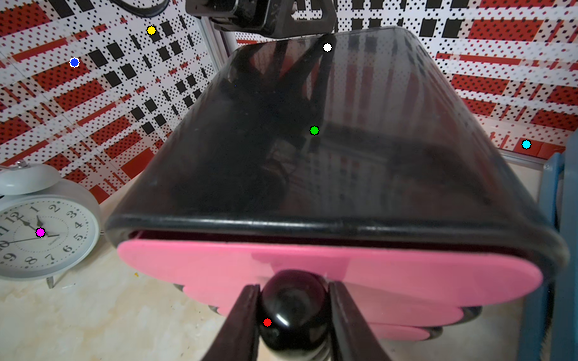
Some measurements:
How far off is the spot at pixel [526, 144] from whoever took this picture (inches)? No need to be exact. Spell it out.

Thirteen inches.

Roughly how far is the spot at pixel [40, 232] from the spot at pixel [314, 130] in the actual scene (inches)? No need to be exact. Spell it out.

Fourteen inches.

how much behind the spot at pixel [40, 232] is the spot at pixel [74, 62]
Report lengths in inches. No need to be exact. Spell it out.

Four inches.

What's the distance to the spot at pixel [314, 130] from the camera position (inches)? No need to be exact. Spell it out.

Four inches.

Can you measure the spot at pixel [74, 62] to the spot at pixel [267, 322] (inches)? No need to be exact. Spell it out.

Twenty inches.

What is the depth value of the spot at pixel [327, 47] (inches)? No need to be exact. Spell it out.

Seven inches.

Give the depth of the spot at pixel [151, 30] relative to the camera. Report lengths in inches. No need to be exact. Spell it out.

Seventeen inches.

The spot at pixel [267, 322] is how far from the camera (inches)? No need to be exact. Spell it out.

Three inches.

